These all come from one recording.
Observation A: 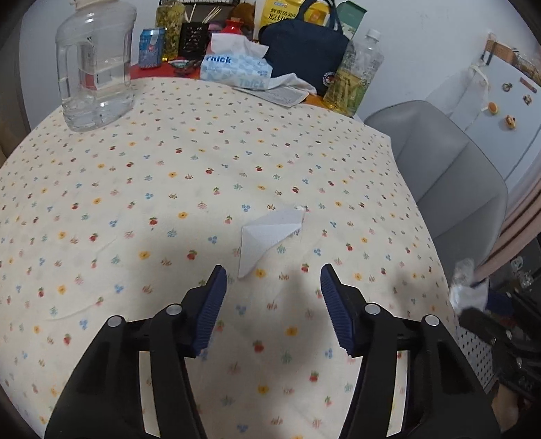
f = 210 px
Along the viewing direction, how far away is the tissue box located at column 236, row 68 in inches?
That's 12.6 inches.

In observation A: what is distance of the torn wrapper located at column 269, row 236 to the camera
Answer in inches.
I'd say 6.7 inches.

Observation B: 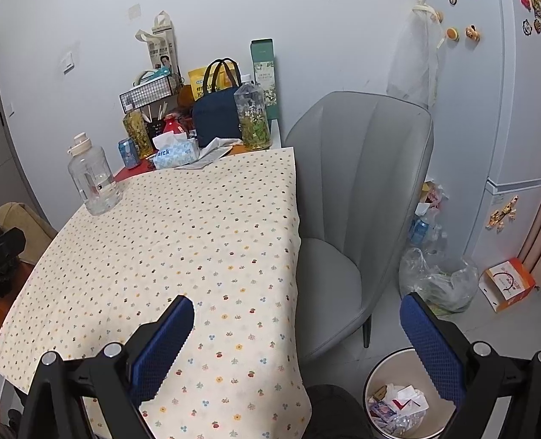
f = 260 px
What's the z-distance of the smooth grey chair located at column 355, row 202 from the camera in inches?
26.5 inches.

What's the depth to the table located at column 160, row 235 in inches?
The table located at column 160, row 235 sits about 19.3 inches away.

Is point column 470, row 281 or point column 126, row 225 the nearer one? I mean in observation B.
Point column 126, row 225, I think.

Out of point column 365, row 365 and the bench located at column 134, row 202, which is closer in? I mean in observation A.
That's point column 365, row 365.

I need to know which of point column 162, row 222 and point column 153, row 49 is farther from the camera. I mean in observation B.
Point column 153, row 49 is farther.

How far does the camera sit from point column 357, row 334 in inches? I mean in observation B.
38.2 inches from the camera.

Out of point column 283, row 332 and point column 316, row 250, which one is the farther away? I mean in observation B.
Point column 316, row 250 is the more distant one.

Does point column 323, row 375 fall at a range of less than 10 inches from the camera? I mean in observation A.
Yes

